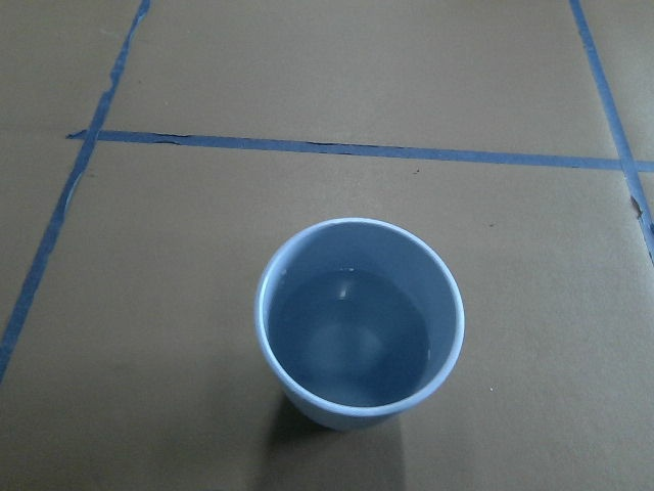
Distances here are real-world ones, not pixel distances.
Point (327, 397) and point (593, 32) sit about 405 millimeters from each other.
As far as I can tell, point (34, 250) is 303 millimeters from the camera.
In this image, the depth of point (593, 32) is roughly 428 millimeters.
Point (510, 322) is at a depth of 288 millimeters.
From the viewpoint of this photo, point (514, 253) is 312 millimeters away.
